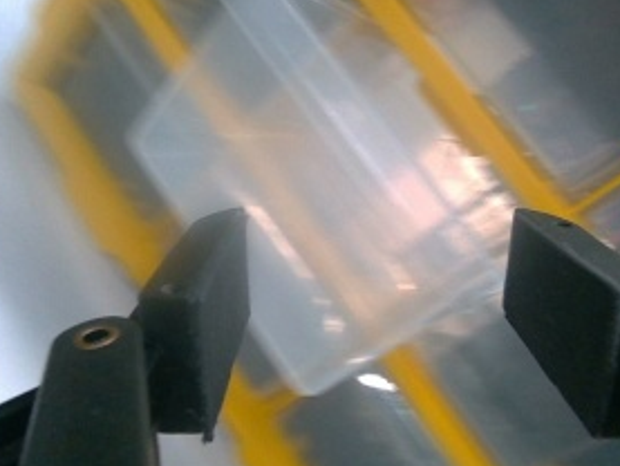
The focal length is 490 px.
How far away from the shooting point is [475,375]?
269 millimetres

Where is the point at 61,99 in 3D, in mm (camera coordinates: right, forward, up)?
(-156, 310, 84)

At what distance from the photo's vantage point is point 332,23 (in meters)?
0.201

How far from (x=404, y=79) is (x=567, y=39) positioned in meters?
0.100

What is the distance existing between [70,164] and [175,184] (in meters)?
0.150

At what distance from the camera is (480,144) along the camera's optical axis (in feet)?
0.639

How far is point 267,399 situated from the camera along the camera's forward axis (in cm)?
27.3

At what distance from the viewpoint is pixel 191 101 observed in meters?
0.173

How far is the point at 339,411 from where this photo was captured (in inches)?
9.97

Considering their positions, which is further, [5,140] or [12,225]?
[5,140]

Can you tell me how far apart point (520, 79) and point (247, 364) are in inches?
8.47

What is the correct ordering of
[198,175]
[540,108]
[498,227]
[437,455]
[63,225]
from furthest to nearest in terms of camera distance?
[63,225]
[540,108]
[437,455]
[498,227]
[198,175]

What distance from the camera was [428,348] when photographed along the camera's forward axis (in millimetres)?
231

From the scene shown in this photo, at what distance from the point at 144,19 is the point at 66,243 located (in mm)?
132

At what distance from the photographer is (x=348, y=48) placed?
21.1cm

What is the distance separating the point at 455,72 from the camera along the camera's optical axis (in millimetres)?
196

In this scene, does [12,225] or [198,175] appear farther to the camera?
[12,225]

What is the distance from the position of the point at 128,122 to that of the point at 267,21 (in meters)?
0.172

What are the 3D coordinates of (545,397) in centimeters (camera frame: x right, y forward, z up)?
(13.0, 26.4, -9.1)

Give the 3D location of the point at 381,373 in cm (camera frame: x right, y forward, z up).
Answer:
(3.5, 23.3, -6.7)

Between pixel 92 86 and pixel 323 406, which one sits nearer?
pixel 323 406

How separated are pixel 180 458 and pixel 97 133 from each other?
0.636ft

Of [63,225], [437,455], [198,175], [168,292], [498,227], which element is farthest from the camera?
[63,225]
